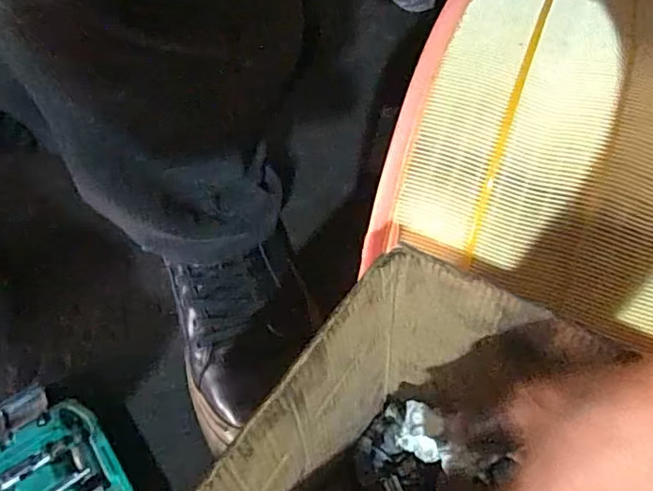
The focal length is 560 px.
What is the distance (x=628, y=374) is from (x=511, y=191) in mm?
151

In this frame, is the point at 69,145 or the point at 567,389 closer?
the point at 567,389

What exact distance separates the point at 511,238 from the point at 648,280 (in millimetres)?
77

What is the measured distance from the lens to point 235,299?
43.3 cm

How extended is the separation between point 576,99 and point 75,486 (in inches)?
15.75

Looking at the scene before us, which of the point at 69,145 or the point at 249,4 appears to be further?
the point at 249,4

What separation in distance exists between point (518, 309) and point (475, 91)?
137 millimetres

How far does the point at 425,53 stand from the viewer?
33.2 centimetres

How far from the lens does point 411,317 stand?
0.325 meters

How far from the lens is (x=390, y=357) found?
0.372 meters

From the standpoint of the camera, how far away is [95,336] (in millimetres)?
499

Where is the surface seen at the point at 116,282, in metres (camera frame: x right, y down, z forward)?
(-0.187, 0.031, 0.527)

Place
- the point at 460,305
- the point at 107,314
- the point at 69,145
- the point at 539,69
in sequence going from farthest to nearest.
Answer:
the point at 107,314, the point at 69,145, the point at 539,69, the point at 460,305

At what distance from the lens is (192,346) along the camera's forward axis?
1.391ft

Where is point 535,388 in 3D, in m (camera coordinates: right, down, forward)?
(0.084, 0.057, 0.227)

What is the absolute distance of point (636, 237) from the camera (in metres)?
0.302

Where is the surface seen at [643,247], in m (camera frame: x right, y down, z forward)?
(0.176, 0.001, 0.303)

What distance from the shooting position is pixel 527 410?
0.225m

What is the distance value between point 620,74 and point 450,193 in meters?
0.123

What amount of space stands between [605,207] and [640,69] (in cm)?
9.0

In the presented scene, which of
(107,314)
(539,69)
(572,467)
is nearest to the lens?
(572,467)

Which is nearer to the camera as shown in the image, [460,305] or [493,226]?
[460,305]

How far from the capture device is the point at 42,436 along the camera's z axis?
414 millimetres
